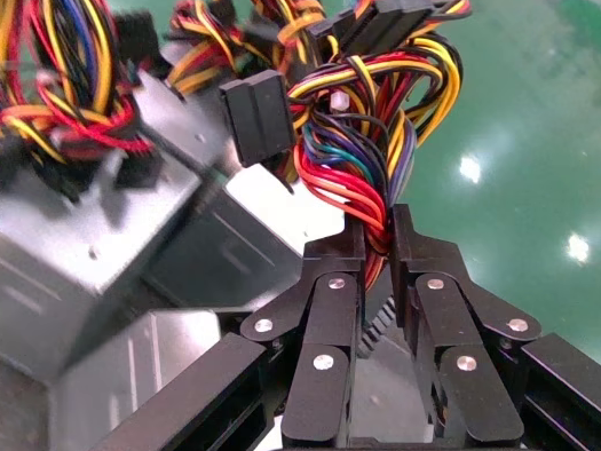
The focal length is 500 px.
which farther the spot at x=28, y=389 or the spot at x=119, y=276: the spot at x=28, y=389
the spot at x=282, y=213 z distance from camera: 28.7 centimetres
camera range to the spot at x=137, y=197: 24.5 centimetres
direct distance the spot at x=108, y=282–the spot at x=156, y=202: 4.5 centimetres
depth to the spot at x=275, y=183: 29.3 centimetres
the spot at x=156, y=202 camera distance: 24.9 centimetres
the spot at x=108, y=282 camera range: 22.5 centimetres
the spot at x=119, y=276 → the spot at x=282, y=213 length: 9.4 centimetres
